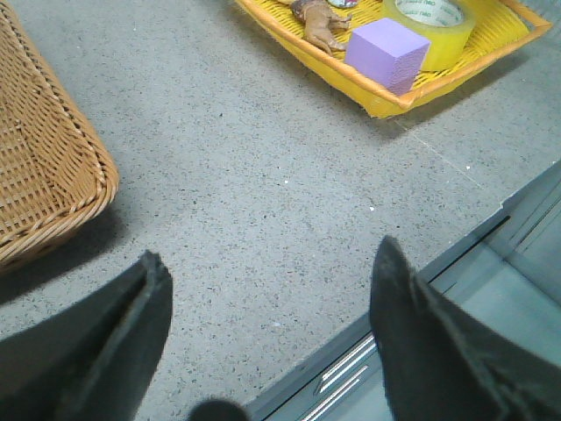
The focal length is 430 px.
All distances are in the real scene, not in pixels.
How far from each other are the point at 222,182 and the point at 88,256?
124mm

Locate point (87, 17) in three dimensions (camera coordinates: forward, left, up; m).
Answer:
(0.546, 0.244, 0.219)

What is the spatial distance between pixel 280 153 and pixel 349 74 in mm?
97

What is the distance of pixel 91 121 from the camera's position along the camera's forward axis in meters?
0.423

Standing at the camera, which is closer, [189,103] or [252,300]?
[252,300]

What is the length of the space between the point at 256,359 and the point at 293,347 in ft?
0.086

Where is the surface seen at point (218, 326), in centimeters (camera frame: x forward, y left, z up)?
(30.1, 4.4, -9.5)

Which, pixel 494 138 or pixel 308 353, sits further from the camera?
pixel 494 138

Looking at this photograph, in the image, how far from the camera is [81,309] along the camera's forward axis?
81 millimetres

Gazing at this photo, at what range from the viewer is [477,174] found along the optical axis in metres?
0.420

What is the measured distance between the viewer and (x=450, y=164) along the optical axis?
1.398 feet

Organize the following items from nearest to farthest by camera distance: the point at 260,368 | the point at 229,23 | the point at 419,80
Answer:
the point at 260,368 → the point at 419,80 → the point at 229,23

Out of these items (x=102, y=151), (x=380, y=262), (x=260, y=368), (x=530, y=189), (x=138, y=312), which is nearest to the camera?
(x=138, y=312)

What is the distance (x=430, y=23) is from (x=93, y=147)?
0.447 metres

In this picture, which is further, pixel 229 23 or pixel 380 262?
pixel 229 23

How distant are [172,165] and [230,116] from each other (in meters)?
0.088

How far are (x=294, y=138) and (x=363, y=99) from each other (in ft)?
0.251

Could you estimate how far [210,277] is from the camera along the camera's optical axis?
0.325 m

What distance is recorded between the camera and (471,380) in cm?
7.1

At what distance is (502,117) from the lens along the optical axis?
48.2 centimetres

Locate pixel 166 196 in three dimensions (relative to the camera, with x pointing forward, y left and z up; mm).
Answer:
(371, 99, -4)

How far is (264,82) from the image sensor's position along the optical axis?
48.6 cm

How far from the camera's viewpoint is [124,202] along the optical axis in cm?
36.3
